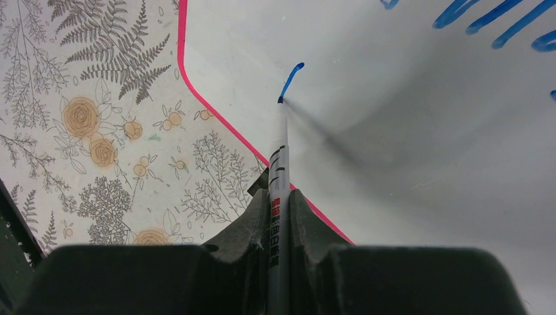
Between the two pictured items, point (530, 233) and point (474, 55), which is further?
point (530, 233)

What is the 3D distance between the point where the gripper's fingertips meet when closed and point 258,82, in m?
0.07

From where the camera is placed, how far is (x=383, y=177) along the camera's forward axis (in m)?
0.16

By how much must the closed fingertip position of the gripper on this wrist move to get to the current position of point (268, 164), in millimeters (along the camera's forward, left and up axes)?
(81, 9, 15)

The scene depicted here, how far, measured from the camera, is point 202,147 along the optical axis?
26.1 cm

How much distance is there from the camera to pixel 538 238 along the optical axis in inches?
4.80

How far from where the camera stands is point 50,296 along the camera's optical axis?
2.9cm

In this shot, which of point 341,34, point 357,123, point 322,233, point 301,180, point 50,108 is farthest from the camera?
point 50,108

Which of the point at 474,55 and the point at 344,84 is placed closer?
the point at 474,55

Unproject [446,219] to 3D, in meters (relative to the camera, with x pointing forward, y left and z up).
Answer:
(0.148, -0.087, -0.031)

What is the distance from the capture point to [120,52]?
0.876 feet

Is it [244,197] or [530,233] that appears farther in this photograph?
[244,197]

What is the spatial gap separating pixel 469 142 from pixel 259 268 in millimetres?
98

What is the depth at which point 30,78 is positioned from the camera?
0.921 ft

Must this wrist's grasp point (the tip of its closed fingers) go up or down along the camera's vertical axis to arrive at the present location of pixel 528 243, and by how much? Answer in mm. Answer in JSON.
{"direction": "down", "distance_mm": 19}

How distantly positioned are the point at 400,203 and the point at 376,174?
22 mm

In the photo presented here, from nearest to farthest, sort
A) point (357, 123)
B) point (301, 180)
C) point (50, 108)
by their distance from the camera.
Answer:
point (357, 123)
point (301, 180)
point (50, 108)

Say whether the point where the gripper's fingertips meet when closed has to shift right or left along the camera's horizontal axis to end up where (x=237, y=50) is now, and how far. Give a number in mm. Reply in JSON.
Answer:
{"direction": "left", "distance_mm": 25}

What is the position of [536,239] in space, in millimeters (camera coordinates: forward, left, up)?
(123, -112, -35)

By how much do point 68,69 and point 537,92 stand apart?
1.153 ft

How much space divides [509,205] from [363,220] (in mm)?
87

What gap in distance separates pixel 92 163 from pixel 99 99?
0.06 meters

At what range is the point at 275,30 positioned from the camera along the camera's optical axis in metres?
0.14

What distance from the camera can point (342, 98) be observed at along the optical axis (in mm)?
142

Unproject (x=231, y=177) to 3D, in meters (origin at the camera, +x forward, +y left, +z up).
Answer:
(0.259, 0.045, -0.015)

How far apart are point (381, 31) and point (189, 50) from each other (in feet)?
0.46

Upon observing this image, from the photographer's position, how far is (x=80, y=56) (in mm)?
272
